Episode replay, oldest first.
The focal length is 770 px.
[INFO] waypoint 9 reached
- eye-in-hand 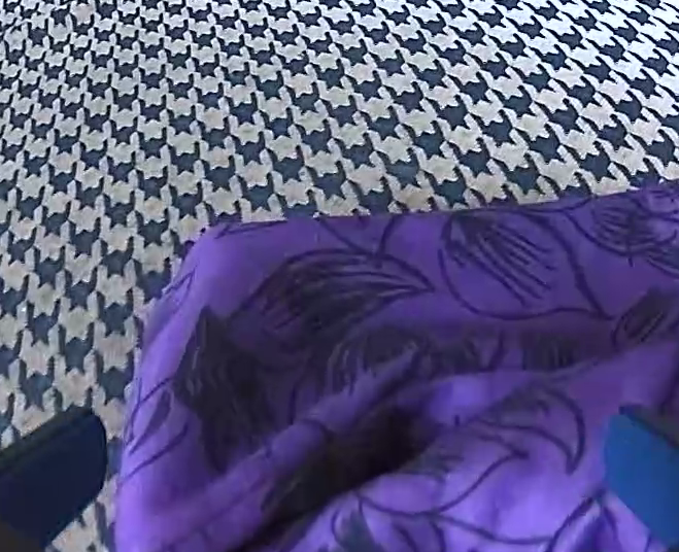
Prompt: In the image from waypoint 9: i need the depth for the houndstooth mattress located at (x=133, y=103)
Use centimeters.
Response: The camera is 41.0 cm from the houndstooth mattress located at (x=133, y=103).

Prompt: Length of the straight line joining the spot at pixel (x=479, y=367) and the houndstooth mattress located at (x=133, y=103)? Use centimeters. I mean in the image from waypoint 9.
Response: Roughly 26.7 cm in a straight line.

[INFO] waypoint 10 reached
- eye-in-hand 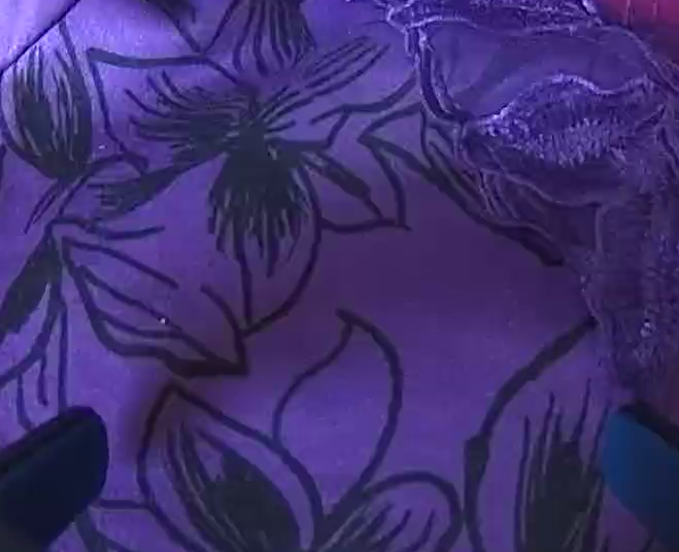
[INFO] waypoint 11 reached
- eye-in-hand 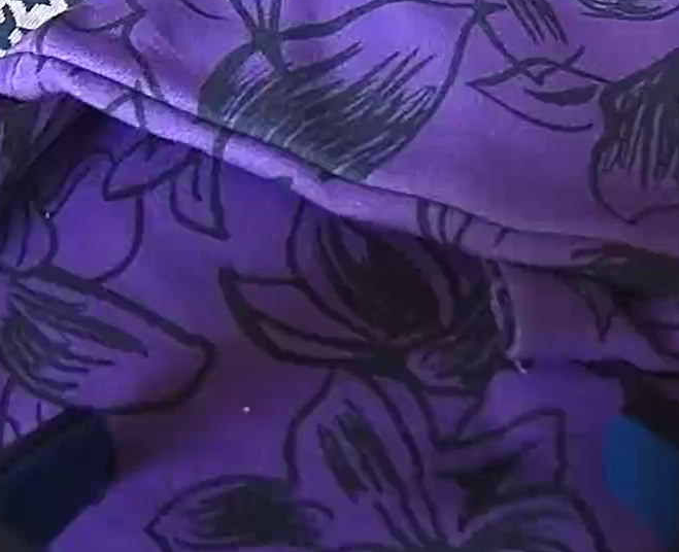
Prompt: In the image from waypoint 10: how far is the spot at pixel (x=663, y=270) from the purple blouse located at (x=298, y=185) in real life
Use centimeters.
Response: 9.5 cm

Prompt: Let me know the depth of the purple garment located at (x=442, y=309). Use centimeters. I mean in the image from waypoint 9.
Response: 26.6 cm.

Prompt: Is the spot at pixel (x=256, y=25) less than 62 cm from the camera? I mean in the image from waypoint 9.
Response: Yes

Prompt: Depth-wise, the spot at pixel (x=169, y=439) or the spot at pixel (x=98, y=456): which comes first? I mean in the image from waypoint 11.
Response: The spot at pixel (x=98, y=456), I think.

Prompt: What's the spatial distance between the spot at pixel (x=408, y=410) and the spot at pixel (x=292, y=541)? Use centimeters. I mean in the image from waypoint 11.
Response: They're about 3.7 cm apart.

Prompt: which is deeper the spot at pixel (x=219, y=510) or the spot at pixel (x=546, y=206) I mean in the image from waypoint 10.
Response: Probably the spot at pixel (x=546, y=206).

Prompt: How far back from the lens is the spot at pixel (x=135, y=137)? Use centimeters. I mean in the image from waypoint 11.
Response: Around 19.7 cm.

